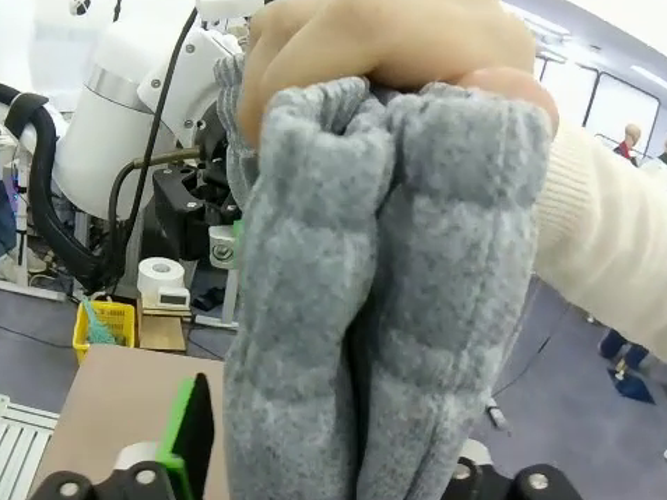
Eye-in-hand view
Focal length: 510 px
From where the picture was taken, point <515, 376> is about 271.3 centimetres away.
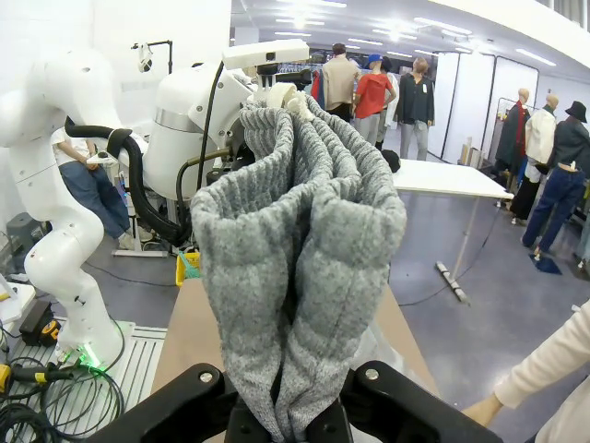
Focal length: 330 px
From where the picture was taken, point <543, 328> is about 186.8 centimetres away.
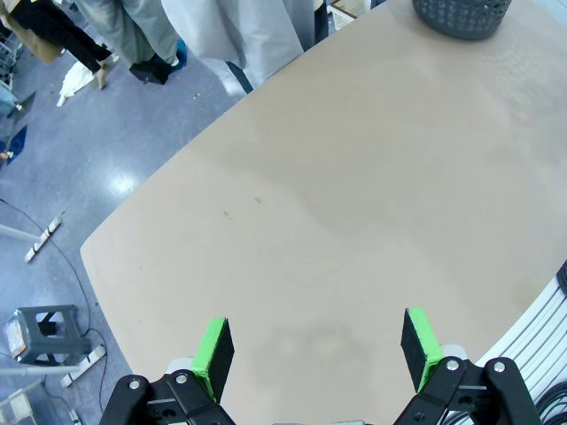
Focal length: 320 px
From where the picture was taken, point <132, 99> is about 186.9 centimetres away.
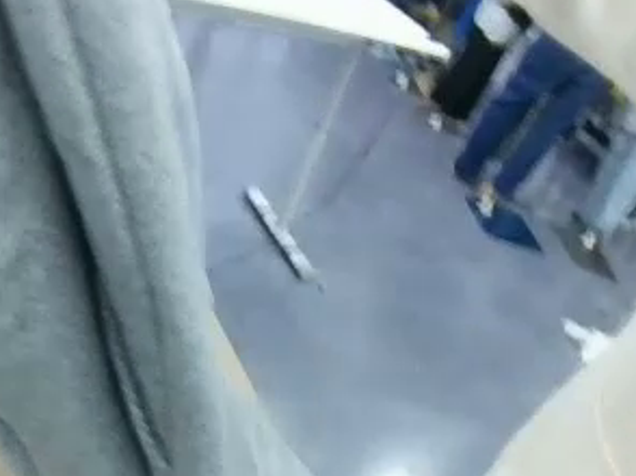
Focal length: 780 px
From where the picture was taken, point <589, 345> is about 287.0 centimetres away.
